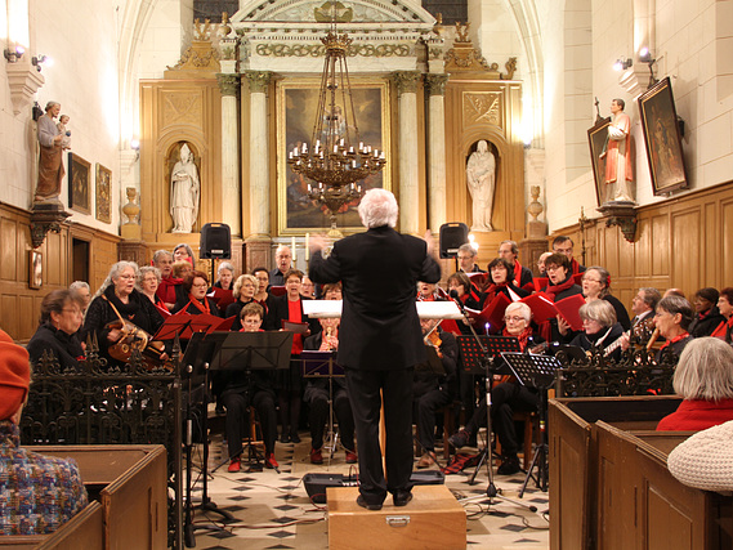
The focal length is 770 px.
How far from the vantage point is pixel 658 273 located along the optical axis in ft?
32.3

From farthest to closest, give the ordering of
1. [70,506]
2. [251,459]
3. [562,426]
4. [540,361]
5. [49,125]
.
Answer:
[49,125] > [251,459] > [540,361] > [562,426] > [70,506]

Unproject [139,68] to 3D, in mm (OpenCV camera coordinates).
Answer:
(-4442, -4038, 15198)

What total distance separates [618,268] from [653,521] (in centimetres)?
940

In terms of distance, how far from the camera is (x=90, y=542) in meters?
1.97

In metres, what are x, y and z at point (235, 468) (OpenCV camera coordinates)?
(-1.02, 1.50, 6.03)

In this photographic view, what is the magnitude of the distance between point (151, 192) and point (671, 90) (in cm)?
993

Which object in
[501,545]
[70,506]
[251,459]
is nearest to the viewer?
[70,506]

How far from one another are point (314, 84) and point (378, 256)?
1164 cm

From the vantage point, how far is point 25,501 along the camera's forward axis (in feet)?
6.12

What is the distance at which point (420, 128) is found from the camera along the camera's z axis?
1495 centimetres

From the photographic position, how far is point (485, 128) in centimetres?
1530

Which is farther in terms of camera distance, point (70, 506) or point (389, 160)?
point (389, 160)

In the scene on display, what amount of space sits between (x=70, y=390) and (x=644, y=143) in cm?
796

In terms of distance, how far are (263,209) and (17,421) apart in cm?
1284

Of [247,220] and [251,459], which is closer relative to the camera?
[251,459]

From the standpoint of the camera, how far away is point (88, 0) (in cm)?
1298

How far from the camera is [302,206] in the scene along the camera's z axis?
1485 cm

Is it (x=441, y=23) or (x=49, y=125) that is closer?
(x=49, y=125)

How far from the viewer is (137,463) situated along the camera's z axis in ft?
8.31

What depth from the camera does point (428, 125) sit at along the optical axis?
15.0m

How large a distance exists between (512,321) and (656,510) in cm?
393

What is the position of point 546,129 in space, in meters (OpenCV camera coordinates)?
(3.43, -2.77, 14.70)
